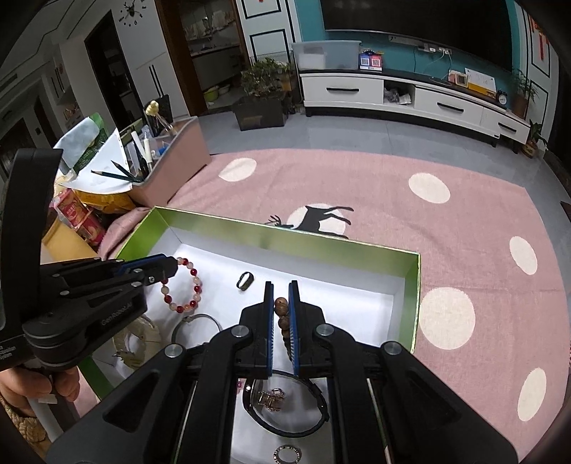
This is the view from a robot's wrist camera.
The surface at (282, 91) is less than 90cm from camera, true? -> no
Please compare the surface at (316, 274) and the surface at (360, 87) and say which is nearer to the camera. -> surface at (316, 274)
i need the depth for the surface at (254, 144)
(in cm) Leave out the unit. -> 140
